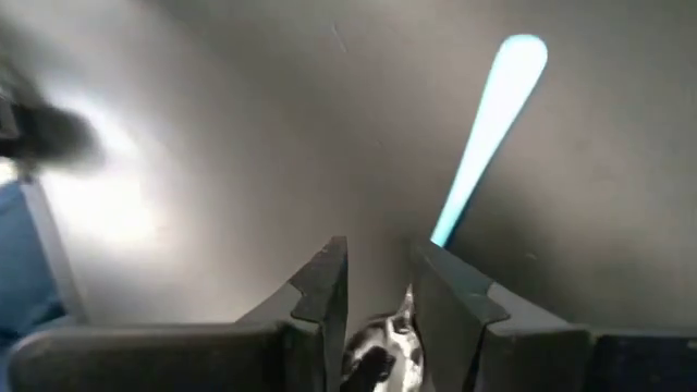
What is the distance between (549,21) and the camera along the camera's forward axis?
0.449 feet

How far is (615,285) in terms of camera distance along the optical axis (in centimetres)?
12.4

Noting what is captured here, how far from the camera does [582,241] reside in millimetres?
128

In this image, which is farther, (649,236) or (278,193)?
(278,193)

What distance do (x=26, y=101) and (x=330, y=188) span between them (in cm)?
27.3

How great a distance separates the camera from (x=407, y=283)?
15.2 cm

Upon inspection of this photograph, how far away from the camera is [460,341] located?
0.070m

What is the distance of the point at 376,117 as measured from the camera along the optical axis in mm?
162

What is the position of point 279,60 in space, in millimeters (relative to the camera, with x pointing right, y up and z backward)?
(-36, 72, -185)

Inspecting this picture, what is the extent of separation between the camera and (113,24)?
23.8 centimetres

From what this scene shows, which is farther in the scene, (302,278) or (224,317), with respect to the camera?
(224,317)

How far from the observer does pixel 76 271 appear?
23.8 centimetres

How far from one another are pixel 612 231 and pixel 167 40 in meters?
0.251

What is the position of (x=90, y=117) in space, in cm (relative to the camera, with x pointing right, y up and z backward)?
(-17.8, 5.6, -24.2)

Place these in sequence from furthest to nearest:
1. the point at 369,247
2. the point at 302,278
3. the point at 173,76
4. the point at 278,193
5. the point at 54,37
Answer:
the point at 54,37 → the point at 173,76 → the point at 278,193 → the point at 369,247 → the point at 302,278

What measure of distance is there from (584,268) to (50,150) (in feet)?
1.106

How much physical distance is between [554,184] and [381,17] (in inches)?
4.14
